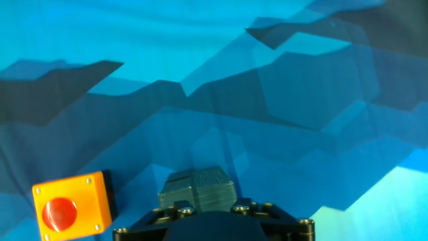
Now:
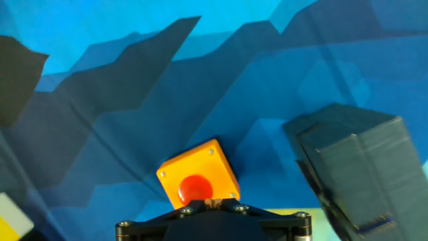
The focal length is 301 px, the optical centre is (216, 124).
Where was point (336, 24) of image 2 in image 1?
[233, 101]
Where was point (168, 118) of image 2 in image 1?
[69, 142]
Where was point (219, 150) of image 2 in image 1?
[98, 182]
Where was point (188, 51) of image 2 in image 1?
[104, 89]
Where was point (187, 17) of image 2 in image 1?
[112, 60]
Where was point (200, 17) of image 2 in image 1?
[122, 63]
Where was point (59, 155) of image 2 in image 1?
out of view
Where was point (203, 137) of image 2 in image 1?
[96, 168]
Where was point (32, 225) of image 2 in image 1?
out of view
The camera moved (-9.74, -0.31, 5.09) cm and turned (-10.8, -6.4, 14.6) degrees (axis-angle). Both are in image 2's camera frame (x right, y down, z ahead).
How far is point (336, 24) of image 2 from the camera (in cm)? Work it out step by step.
Match in image 1: (233, 101)
Lens distortion: small
Corrected for the turn = (233, 101) rotated by (10.8, 6.4, -14.6) degrees = (254, 34)
Disparity in x = 254 - 336 = -82 px
Pixels from centre = 254 - 216 = 38 px
Depth = (focal length * move right - pixels from centre * move ahead) / disparity = (301 * (-9.74) - 38 * 5.09) / (-82) = (-2931.74 - 193.42) / (-82) = -3125.16 / (-82) = 38.1 cm
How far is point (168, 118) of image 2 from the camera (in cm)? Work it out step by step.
Match in image 1: (69, 142)
Lens distortion: small
Corrected for the turn = (69, 142) rotated by (10.8, 6.4, -14.6) degrees = (111, 117)
Disparity in x = 111 - 168 = -57 px
Pixels from centre = 111 - 216 = -105 px
Depth = (focal length * move right - pixels from centre * move ahead) / disparity = (301 * (-9.74) - (-105) * 5.09) / (-57) = (-2931.74 - (-534.45)) / (-57) = -2397.29 / (-57) = 42.1 cm
